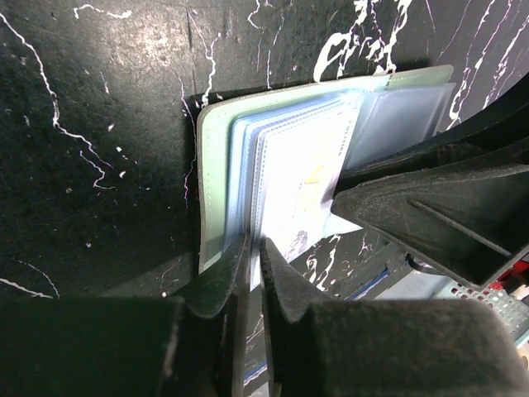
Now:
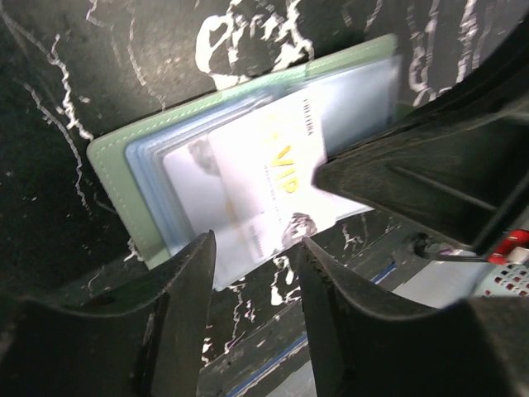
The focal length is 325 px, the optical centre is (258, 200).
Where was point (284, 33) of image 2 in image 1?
[382, 55]
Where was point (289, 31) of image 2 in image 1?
[386, 53]
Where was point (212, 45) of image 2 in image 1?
[328, 59]
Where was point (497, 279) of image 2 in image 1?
[453, 290]
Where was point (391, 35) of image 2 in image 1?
[450, 66]
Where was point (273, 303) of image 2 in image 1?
hidden
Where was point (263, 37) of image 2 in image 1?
[367, 56]
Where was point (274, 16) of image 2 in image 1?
[380, 39]
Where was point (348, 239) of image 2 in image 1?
[363, 246]
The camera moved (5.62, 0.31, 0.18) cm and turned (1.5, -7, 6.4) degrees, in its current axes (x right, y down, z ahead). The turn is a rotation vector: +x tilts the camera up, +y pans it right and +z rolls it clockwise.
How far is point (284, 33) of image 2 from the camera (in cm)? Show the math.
In image 1: (382, 55)
Lens distortion: small
Without the rotation = (382, 55) rotated by (-1.5, 7, -6.4) degrees = (410, 42)
Shift in x = 410 - 284 = 126 px
Pixels from centre = 410 - 258 = 152 px
Depth = (focal length * move right - pixels from centre * move ahead) / shift = (325 * 5.62 - 152 * 0.18) / 126 = (1826.5 - 27.36) / 126 = 1799.14 / 126 = 14.3 cm
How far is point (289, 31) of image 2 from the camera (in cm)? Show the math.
In image 1: (386, 53)
Lens distortion: small
Without the rotation = (386, 53) rotated by (-1.5, 7, -6.4) degrees = (414, 39)
Shift in x = 414 - 289 = 125 px
Pixels from centre = 414 - 258 = 156 px
Depth = (focal length * move right - pixels from centre * move ahead) / shift = (325 * 5.62 - 156 * 0.18) / 125 = (1826.5 - 28.08) / 125 = 1798.42 / 125 = 14.4 cm
